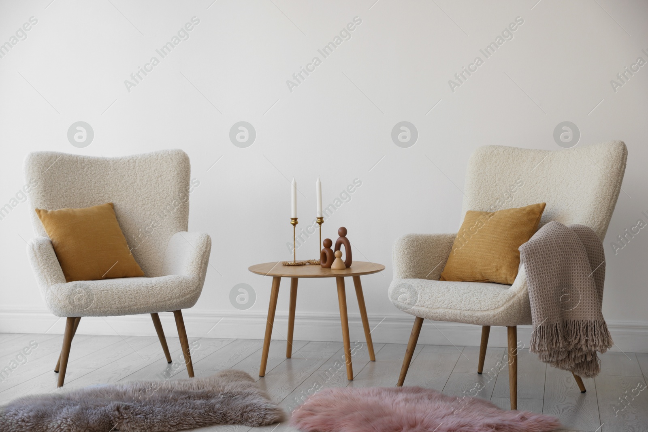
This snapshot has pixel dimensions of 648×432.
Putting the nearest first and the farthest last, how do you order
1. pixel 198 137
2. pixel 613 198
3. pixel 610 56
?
pixel 613 198
pixel 610 56
pixel 198 137

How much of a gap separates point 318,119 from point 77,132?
138 centimetres

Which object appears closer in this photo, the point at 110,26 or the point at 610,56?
the point at 610,56

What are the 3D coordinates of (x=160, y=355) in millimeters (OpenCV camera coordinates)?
(-771, 658, 2541)

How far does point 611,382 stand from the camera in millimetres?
2035

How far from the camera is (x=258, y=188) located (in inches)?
113

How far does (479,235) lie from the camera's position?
6.79 feet

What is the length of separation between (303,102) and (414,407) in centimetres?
170

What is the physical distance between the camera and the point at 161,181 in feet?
8.14

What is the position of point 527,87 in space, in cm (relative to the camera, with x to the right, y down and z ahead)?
(97, -61, 256)

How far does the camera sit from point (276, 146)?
284cm

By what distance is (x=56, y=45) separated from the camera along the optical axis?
3.07 m

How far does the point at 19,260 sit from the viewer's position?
3.09 metres

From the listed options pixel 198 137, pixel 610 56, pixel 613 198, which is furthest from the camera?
pixel 198 137

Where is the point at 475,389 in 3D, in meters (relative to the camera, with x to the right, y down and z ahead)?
(0.55, 0.64, 1.97)

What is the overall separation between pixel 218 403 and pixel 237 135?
1.56 metres

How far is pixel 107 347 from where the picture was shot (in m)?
2.72

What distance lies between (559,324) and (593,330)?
98 millimetres

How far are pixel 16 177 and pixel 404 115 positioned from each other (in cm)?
222

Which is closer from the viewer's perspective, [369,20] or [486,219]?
[486,219]

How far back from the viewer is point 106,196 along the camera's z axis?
8.09 ft

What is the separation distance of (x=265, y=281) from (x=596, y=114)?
181cm
